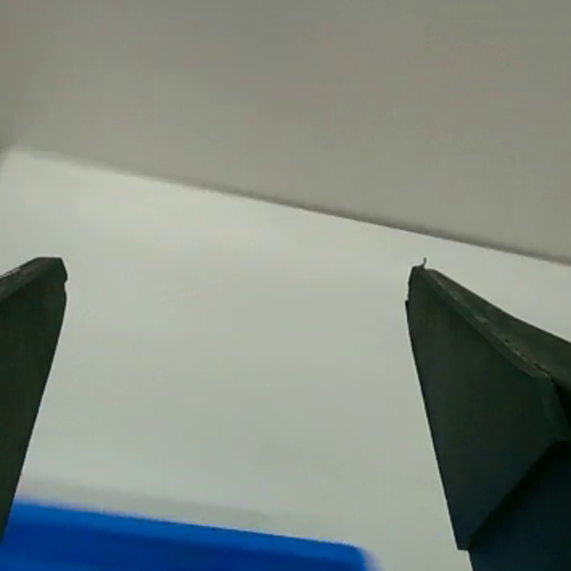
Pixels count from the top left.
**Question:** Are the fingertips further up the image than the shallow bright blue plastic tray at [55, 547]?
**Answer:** yes

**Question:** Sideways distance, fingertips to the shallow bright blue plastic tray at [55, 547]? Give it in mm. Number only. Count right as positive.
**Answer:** -128

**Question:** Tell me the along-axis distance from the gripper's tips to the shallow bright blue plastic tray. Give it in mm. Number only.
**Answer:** 7

